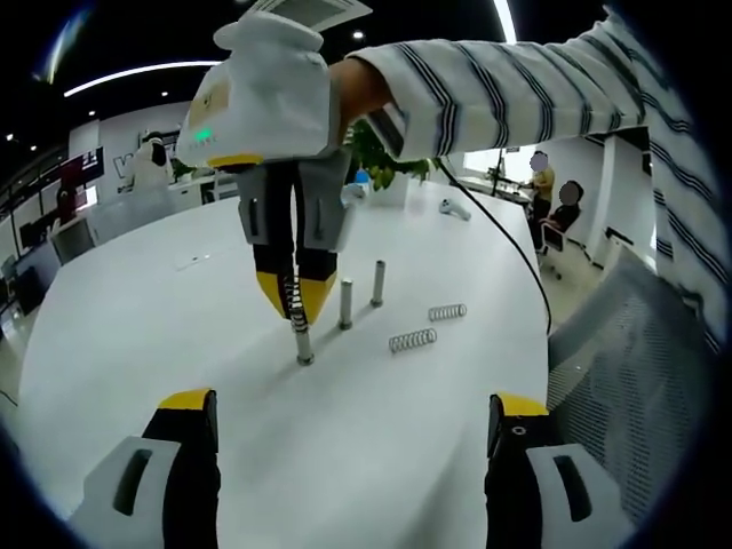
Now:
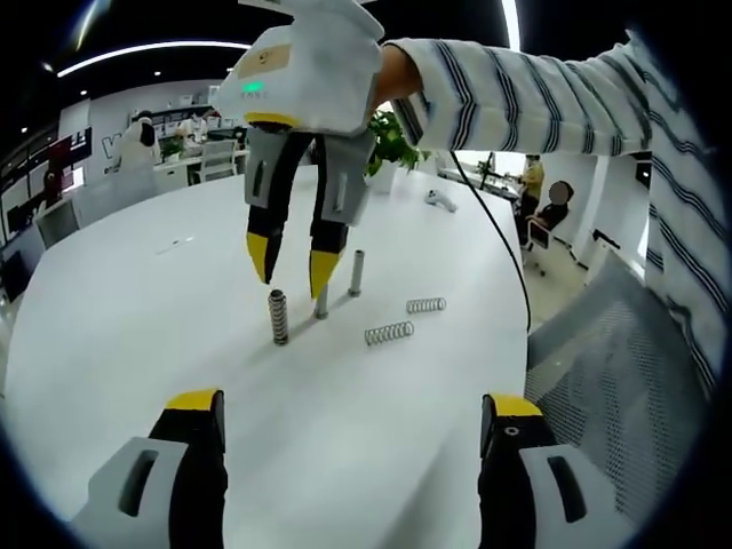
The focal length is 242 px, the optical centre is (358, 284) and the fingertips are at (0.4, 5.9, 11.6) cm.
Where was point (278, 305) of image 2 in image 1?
[300, 322]
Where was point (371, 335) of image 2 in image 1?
[395, 343]
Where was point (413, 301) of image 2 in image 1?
[435, 308]
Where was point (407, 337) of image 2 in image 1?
[430, 343]
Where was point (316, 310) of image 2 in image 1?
[340, 321]
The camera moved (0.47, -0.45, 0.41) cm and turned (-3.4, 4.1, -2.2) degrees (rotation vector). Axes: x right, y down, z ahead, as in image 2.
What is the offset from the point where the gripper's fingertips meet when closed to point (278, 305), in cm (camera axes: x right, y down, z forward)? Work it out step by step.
Match in image 1: (300, 322)
Lens distortion: small
With the camera's turn undone = (300, 322) rotated by (3.4, -4.1, 2.2) degrees = (281, 305)
Parallax in x = 281 - 278 = 3 px, too small to triangulate
Estimated depth: about 19.6 cm
Right of the camera: about -6.8 cm
Down from the camera: about 1.8 cm
Offset = (right, down, depth) - fingertips = (-6.8, 1.8, 19.6) - (0.4, 5.9, 11.6) = (-7.2, -4.1, 8.0) cm
Between the fingers? no
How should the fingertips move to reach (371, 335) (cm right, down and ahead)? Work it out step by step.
Match in image 1: (395, 343)
Lens distortion: small
With the camera's turn undone = (395, 343) rotated by (3.4, -4.1, 2.2) degrees = (375, 329)
Parallax in y = 329 - 335 = -6 px, too small to triangulate
Estimated depth: about 24.1 cm
Right of the camera: about 1.2 cm
Down from the camera: about 5.2 cm
Offset = (right, down, depth) - fingertips = (1.2, 5.2, 24.1) - (0.4, 5.9, 11.6) = (0.8, -0.7, 12.5) cm
Between the fingers? no
